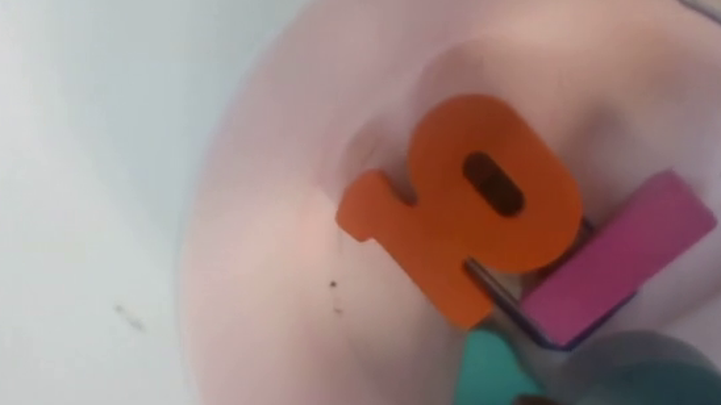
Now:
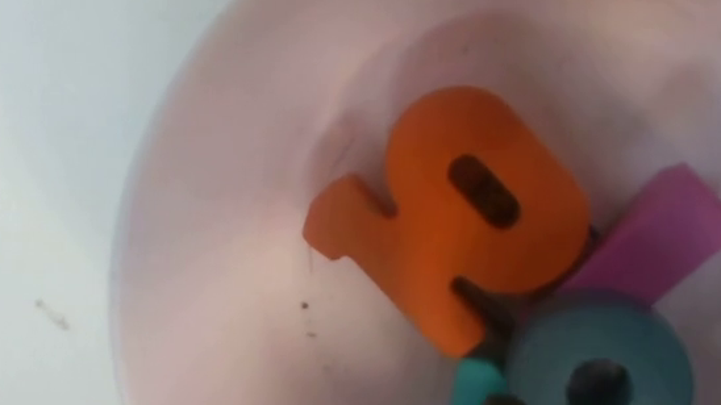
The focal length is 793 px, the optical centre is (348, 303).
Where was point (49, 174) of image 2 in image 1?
[134, 191]
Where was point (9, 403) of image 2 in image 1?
[90, 393]
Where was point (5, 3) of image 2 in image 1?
[102, 44]
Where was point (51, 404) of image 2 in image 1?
[128, 394]
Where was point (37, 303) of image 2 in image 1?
[119, 304]
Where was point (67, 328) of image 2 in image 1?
[144, 326]
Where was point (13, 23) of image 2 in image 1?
[108, 61]
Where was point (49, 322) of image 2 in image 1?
[128, 321]
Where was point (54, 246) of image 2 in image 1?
[136, 254]
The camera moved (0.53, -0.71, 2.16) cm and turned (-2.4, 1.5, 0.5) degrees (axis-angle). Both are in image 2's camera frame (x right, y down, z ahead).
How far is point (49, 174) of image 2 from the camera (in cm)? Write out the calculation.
Same point in image 1: (134, 191)
Lens distortion: small
With the camera's turn undone = (134, 191) rotated by (2.4, -1.5, -0.5) degrees = (109, 158)
Shift in x = 109 - 49 = 60 px
Pixels from centre = 109 - 348 = -239 px
Depth = (focal length * move right - pixels from centre * move ahead) / shift = (793 * 0.53 - (-239) * 2.16) / 60 = (420.29 - (-516.24)) / 60 = 936.53 / 60 = 15.6 cm
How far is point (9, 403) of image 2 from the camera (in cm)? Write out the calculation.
Same point in image 1: (90, 393)
Lens distortion: small
With the camera's turn undone = (90, 393) rotated by (2.4, -1.5, -0.5) degrees = (69, 362)
Shift in x = 69 - 9 = 60 px
Pixels from centre = 69 - 348 = -279 px
Depth = (focal length * move right - pixels from centre * move ahead) / shift = (793 * 0.53 - (-279) * 2.16) / 60 = (420.29 - (-602.64)) / 60 = 1022.93 / 60 = 17.0 cm
